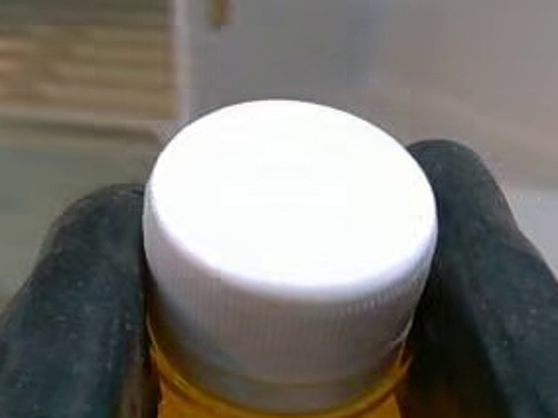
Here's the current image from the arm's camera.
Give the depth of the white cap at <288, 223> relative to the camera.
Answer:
roughly 7 cm
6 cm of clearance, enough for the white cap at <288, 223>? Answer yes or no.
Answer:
yes
